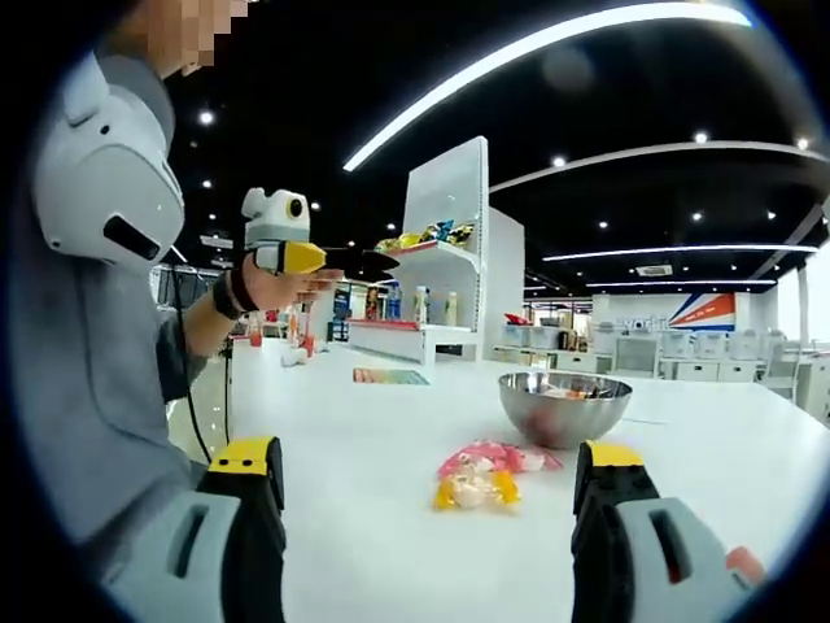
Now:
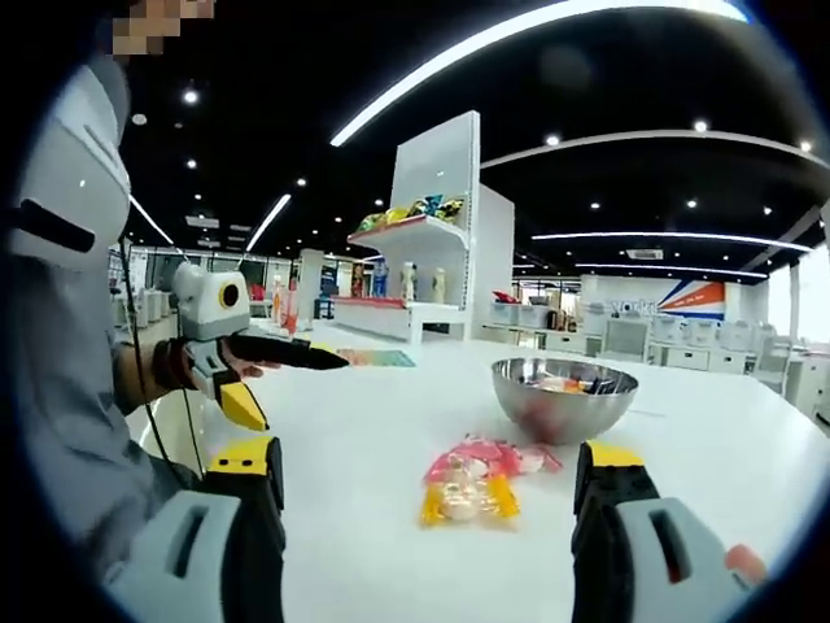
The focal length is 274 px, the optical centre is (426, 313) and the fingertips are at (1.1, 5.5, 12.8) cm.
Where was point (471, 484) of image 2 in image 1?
[478, 476]
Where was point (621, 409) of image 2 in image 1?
[617, 413]
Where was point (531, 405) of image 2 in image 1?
[534, 412]
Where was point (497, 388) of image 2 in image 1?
[503, 399]
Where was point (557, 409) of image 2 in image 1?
[557, 414]
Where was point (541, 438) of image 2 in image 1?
[543, 442]
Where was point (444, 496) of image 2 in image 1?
[454, 485]
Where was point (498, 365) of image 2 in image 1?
[504, 378]
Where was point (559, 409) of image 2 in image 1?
[560, 414]
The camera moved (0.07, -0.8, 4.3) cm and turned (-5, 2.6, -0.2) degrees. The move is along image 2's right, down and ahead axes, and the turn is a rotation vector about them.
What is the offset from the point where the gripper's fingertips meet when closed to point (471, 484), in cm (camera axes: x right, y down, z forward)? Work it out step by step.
In image 1: (478, 476)
Lens distortion: large, but it has little effect on this depth
Without the rotation = (478, 476) rotated by (5, -2.6, 0.2) degrees = (463, 444)
Parallax in y = 444 - 484 = -40 px
Pixels from centre = 444 - 313 = 131 px
Depth = (focal length · move down - pixels from centre · move ahead) / parallax = (274 · (-0.8) - 131 · 4.3) / (-40) = (-219.2 - 563.3) / (-40) = -782.5 / (-40) = 19.6 cm
Right of the camera ≈ 3.8 cm
Down from the camera ≈ 14.4 cm
Offset = (right, down, depth) - fingertips = (3.8, 14.4, 19.6) - (1.1, 5.5, 12.8) = (2.7, 8.9, 6.8) cm
Between the fingers? no
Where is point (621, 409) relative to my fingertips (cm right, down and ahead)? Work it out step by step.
In image 1: (617, 413)
Lens distortion: too large to triangulate
Depth ≈ 22.8 cm
Right of the camera ≈ 21.2 cm
Down from the camera ≈ 10.4 cm
Offset = (right, down, depth) - fingertips = (21.2, 10.4, 22.8) - (1.1, 5.5, 12.8) = (20.1, 4.9, 10.0) cm
Between the fingers? no
